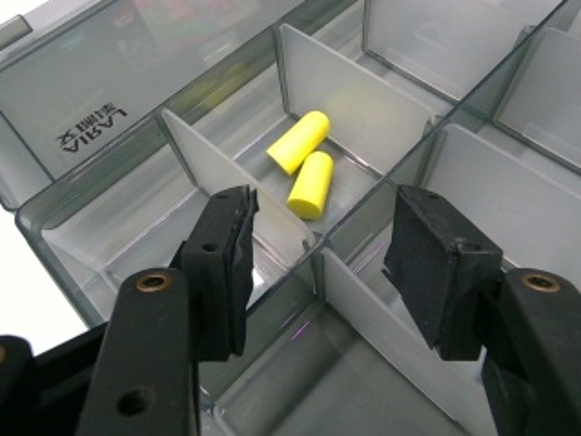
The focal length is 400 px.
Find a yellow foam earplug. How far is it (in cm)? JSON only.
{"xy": [303, 137], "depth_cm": 13.9}
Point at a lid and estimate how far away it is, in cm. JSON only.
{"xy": [75, 68], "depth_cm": 19.0}
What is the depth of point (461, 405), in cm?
9.0
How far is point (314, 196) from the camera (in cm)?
12.9
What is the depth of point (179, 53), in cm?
18.8
